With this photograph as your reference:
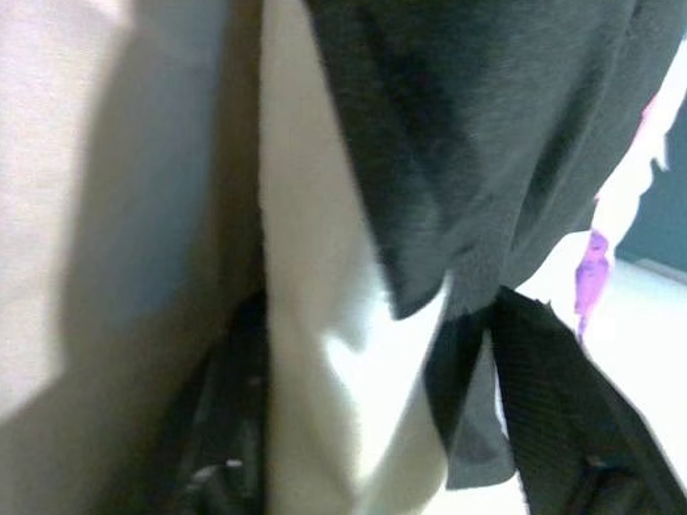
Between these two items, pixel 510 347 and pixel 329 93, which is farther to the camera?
pixel 510 347

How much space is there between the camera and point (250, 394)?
0.237 feet

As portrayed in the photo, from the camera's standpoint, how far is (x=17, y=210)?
0.066 meters

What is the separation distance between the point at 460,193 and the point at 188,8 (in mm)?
41

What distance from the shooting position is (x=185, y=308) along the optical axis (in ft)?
0.270

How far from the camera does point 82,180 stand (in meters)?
0.067

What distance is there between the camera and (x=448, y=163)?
0.200 ft

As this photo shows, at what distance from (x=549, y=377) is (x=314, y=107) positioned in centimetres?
5.2

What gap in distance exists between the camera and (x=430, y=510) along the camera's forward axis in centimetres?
9.1

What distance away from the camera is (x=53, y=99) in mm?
63

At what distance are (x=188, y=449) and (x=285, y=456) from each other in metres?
0.015

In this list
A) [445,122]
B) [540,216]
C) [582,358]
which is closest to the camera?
[445,122]

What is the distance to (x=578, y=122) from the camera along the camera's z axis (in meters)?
0.086

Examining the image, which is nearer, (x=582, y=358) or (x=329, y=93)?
(x=329, y=93)

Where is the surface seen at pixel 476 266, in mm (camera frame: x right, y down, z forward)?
(19, 1, 76)

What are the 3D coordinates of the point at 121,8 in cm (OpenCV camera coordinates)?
(-2.6, -3.0, 6.2)

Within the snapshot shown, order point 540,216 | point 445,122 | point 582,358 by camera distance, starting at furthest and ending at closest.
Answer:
point 540,216 → point 582,358 → point 445,122

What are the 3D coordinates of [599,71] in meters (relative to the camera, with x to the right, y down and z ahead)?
(0.038, -0.028, 0.078)

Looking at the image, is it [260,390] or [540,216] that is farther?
[540,216]

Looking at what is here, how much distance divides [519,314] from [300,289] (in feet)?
0.138

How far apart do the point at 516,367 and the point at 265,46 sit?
0.204ft

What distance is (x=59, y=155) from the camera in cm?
6.5
